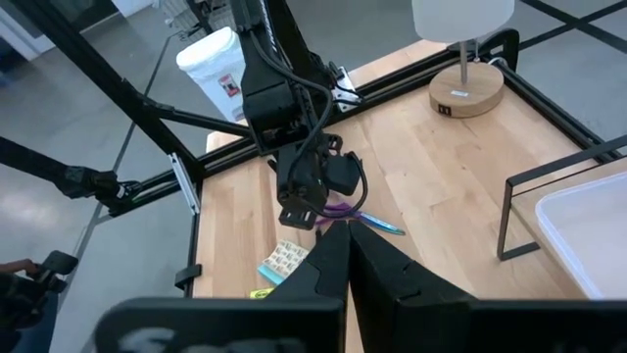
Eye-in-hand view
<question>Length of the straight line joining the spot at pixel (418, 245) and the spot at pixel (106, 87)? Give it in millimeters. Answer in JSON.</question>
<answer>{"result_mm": 635}</answer>
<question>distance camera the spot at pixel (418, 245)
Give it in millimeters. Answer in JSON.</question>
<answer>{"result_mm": 500}</answer>
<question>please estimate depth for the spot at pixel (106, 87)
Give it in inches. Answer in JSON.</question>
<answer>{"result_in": 23.5}</answer>
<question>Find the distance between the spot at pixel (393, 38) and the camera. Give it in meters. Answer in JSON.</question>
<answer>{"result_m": 2.495}</answer>
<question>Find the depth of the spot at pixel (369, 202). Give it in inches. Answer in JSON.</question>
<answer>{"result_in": 23.0}</answer>
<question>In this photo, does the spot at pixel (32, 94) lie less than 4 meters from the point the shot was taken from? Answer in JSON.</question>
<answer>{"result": false}</answer>
